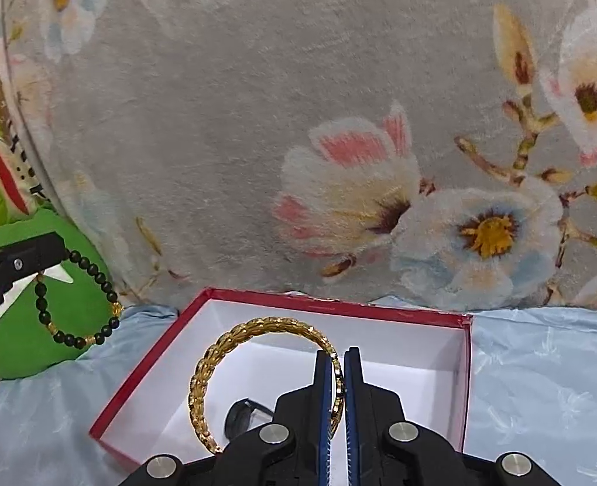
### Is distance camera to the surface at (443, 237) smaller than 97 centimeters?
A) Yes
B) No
A

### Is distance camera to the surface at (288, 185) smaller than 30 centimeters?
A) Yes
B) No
B

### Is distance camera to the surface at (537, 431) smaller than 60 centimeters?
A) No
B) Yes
B

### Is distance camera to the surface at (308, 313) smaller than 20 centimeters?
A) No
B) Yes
A

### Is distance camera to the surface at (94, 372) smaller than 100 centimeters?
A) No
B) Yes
B

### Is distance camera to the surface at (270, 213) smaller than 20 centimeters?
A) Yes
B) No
B

